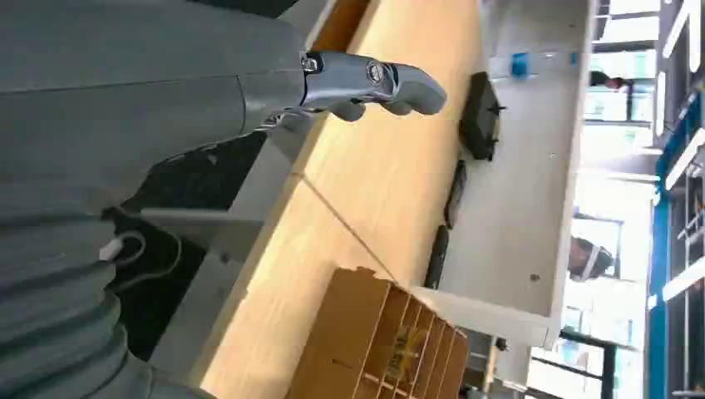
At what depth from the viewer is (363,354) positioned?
369mm

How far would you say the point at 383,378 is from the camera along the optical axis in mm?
387

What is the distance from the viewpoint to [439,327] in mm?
475

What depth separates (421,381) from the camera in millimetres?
448

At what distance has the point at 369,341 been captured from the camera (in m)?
0.374

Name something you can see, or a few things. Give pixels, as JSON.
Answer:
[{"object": "rack", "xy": [374, 341]}]
